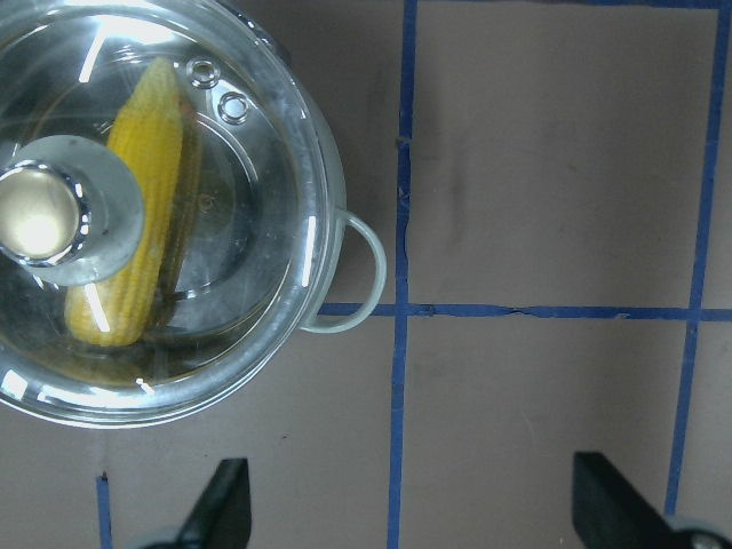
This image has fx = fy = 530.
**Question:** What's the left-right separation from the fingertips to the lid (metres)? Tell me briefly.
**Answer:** My estimate is 0.141 m to the left.

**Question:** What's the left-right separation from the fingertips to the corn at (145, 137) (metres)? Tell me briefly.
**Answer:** My estimate is 0.147 m to the left.

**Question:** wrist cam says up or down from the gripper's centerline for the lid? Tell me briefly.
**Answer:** Needs to go up.

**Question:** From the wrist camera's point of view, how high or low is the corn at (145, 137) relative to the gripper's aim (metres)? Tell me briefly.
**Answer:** That's 0.122 m up, gripper frame.

